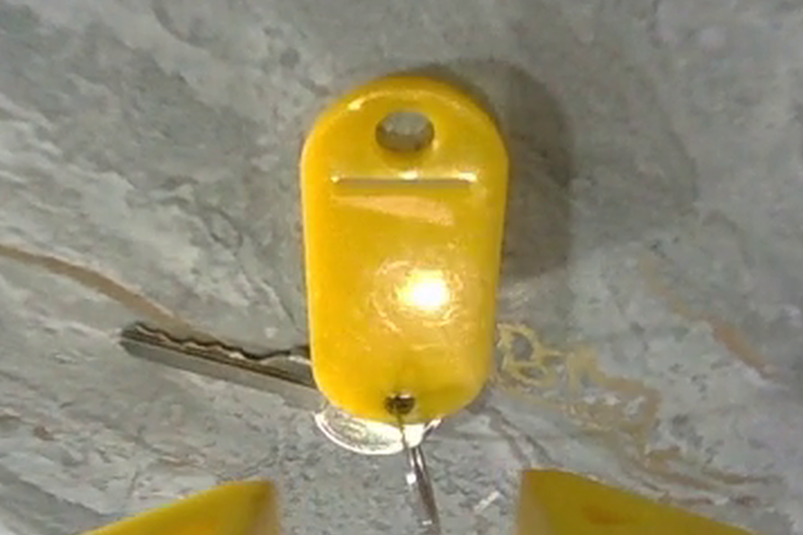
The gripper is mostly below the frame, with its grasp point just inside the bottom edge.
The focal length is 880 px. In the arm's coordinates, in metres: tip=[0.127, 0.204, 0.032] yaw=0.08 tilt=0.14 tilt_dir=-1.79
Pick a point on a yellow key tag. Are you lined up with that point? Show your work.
Yellow key tag: at (403, 160)
Spot straight below the gripper: (403, 387)
Offset right in the image ≈ 0.000 m
Offset up in the image ≈ 0.032 m
Image right, in the arm's axes = (cos(yaw), sin(yaw)) = (cos(0.08), sin(0.08)) = (0.997, 0.080)
Image up, in the arm's axes = (-sin(yaw), cos(yaw)) = (-0.080, 0.997)
Move = offset right × image right + offset up × image up = 0.000 × (0.997, 0.080) + 0.032 × (-0.080, 0.997) = (-0.003, 0.032) m
Goal = tip + move = (0.127, 0.204) + (-0.003, 0.032) = (0.124, 0.236) m
Length of the move = √((-0.003)² + 0.032²) = 0.032 m
Lined up (within 0.02 m)? 0.032 ≥ 0.02, so no
